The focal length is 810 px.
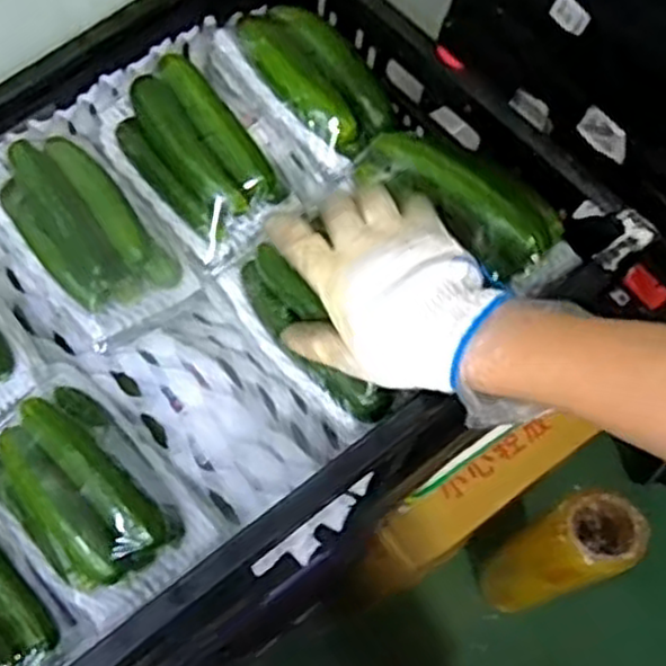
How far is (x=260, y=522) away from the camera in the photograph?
0.48 m

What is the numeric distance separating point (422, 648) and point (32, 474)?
96.0 cm

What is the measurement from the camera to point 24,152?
0.59m

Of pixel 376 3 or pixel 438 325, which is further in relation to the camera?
pixel 376 3

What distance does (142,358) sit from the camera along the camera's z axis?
56.2 cm

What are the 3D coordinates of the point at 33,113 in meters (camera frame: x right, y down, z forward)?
(-0.231, -0.168, 0.618)

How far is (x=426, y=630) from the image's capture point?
4.253ft

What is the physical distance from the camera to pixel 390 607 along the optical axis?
4.232ft

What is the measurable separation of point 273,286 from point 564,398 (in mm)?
223

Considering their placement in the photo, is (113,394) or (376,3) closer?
(113,394)

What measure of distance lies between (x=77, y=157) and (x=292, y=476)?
0.28m

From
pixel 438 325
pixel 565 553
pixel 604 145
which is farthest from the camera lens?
pixel 565 553

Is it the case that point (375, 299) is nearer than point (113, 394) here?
Yes

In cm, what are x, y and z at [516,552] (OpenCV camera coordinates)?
(24.9, 30.3, 112.6)

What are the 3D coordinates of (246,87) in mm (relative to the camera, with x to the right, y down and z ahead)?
(-73, -196, 679)

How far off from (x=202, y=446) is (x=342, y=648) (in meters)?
0.83

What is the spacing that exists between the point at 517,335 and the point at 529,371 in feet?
0.07

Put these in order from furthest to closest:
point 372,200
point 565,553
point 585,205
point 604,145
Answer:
point 565,553, point 604,145, point 585,205, point 372,200

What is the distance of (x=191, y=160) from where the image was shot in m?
0.61

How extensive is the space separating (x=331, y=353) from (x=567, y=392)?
0.15 metres

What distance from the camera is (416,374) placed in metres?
0.48

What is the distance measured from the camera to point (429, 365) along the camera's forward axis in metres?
0.48

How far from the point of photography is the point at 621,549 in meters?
1.05
